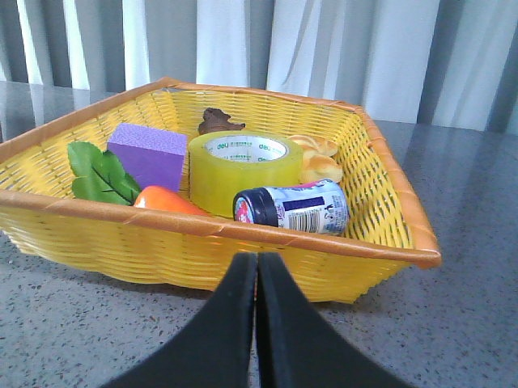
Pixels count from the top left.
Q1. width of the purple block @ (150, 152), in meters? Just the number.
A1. 0.055

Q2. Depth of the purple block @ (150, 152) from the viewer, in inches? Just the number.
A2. 12.6

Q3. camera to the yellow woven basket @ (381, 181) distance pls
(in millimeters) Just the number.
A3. 329

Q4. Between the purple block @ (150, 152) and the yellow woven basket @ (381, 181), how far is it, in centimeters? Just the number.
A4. 18.9

